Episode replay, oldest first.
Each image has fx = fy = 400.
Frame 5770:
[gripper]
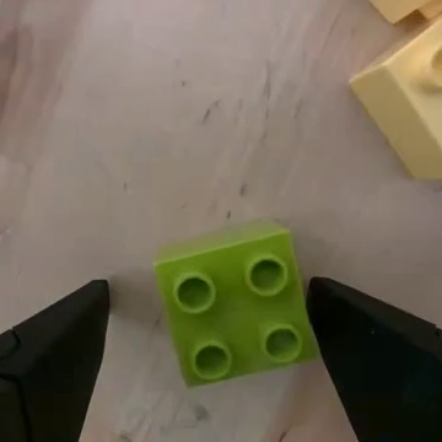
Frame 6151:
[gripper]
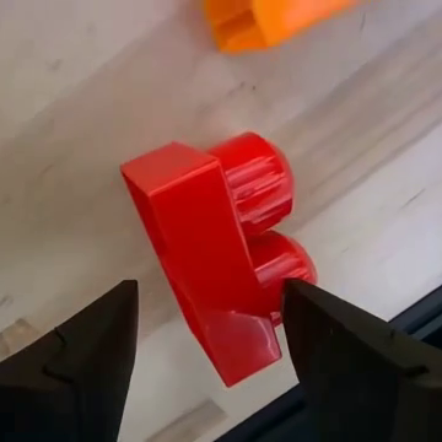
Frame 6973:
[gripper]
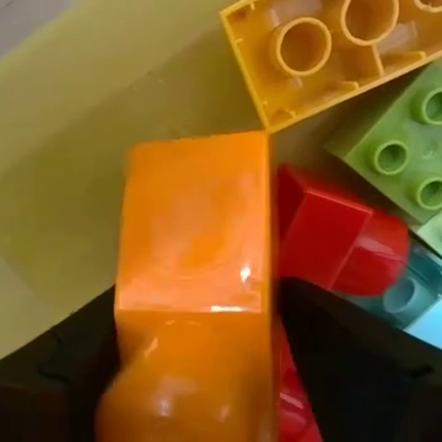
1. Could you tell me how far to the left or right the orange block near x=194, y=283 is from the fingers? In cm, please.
Around 0.6 centimeters to the left.
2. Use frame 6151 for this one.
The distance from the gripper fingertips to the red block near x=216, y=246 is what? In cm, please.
That's about 2.1 centimeters.
